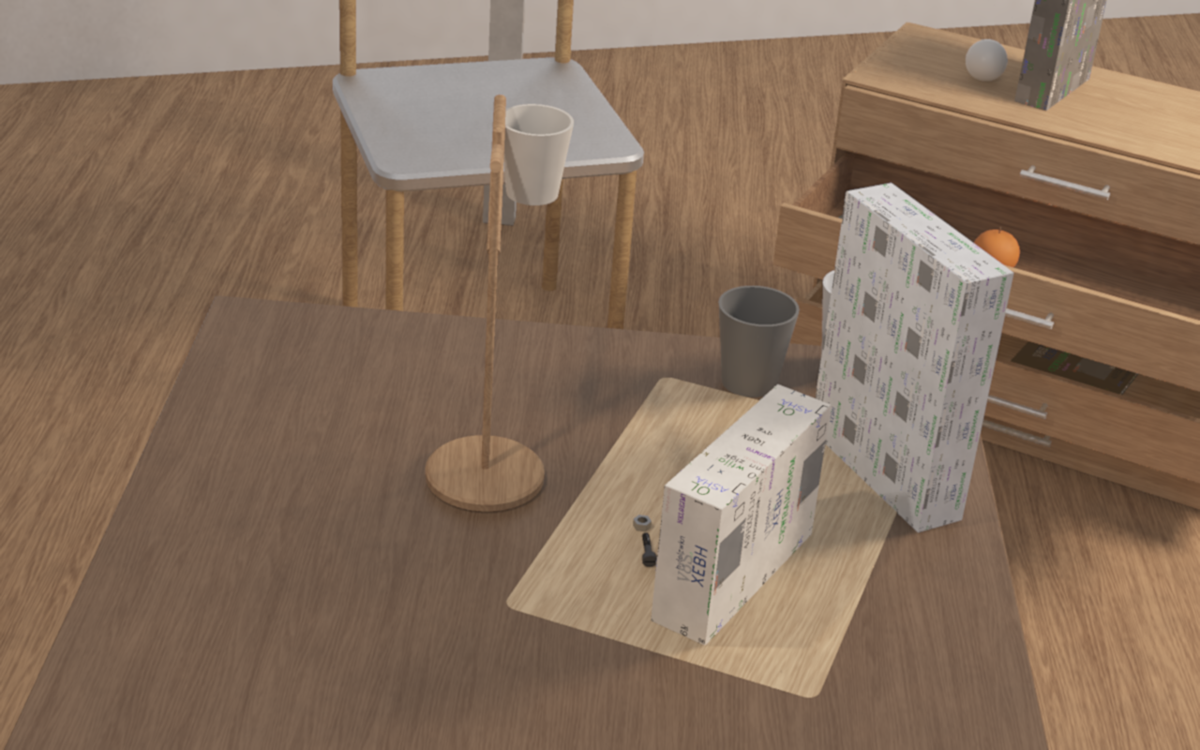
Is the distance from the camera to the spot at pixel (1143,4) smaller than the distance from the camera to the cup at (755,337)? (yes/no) No
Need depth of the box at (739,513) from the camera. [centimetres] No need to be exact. 165
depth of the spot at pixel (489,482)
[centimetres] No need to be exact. 187
